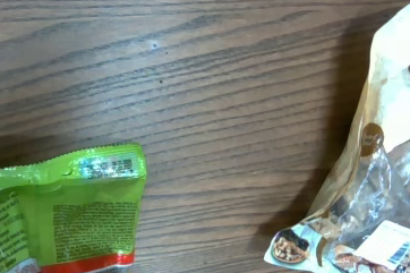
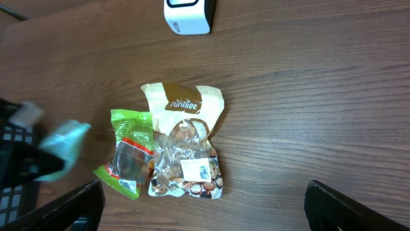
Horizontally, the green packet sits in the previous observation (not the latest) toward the left.
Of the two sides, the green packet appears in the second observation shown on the left.
